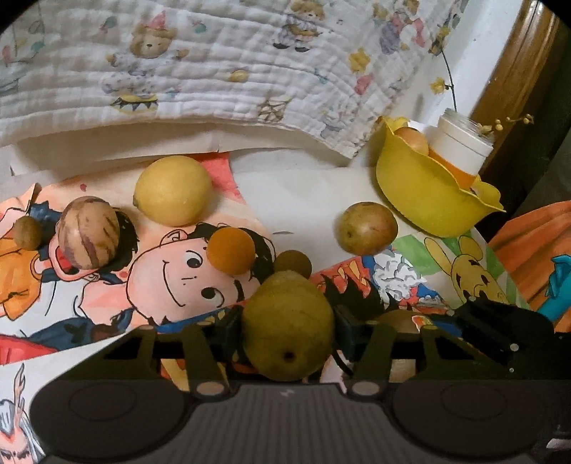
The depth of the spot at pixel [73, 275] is 14cm.
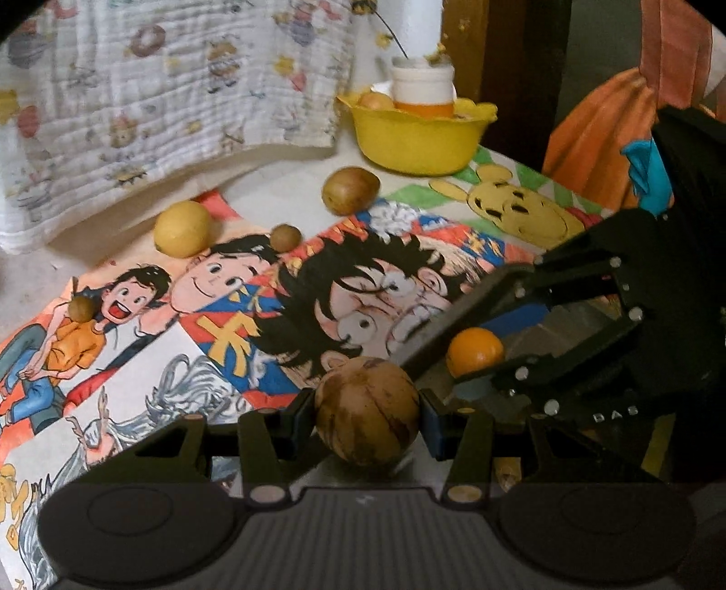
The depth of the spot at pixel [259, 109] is 31cm.
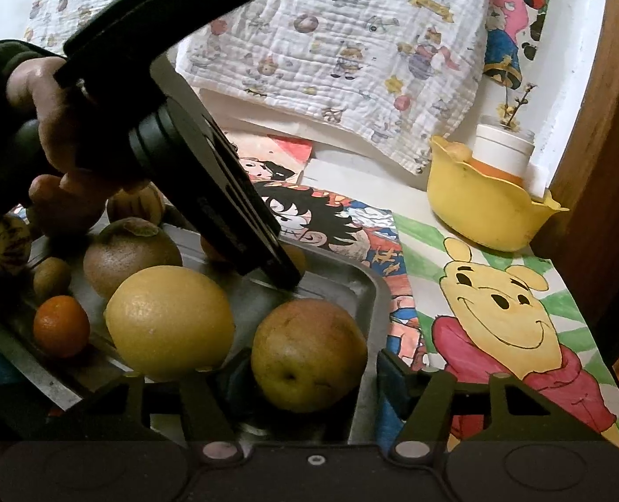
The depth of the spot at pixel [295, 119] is 50cm.
